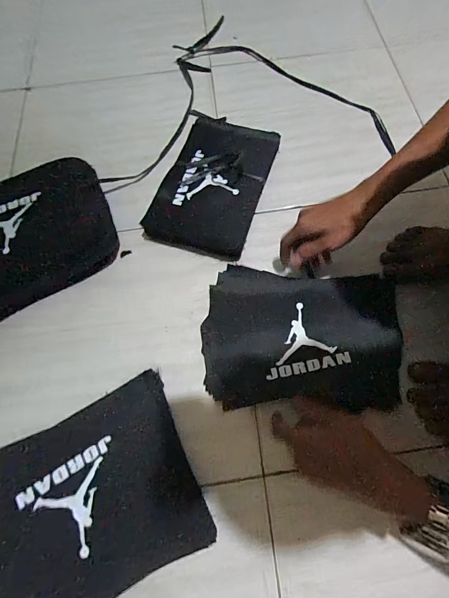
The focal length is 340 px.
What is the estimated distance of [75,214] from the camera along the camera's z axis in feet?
1.924

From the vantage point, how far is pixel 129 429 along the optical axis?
1.490 feet

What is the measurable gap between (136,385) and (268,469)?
0.205 metres

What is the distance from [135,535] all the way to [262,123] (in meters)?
0.676

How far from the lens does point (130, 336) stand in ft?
1.723

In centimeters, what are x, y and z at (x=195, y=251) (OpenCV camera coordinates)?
(-4.3, -8.2, 56.2)

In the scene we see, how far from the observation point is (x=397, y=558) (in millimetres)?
376

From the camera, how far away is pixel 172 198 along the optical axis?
0.563 meters

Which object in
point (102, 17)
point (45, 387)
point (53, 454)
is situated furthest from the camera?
point (102, 17)

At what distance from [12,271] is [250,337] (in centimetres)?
38.6

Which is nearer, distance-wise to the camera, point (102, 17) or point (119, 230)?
point (119, 230)

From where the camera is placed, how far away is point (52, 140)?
0.719 metres

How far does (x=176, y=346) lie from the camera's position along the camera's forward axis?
507mm

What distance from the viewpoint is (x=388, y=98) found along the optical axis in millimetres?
638

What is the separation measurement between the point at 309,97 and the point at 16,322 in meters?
0.673

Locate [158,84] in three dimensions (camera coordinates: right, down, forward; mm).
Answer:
(-129, -443, 691)

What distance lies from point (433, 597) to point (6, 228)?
759 mm

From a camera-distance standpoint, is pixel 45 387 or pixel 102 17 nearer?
pixel 45 387

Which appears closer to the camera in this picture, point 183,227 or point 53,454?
point 53,454

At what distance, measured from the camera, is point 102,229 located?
22.94 inches

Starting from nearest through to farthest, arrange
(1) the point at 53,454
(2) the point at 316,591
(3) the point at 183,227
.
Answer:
(2) the point at 316,591
(1) the point at 53,454
(3) the point at 183,227

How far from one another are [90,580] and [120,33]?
953 millimetres

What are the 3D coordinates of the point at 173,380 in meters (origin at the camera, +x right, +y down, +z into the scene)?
(-0.066, 0.110, 0.484)
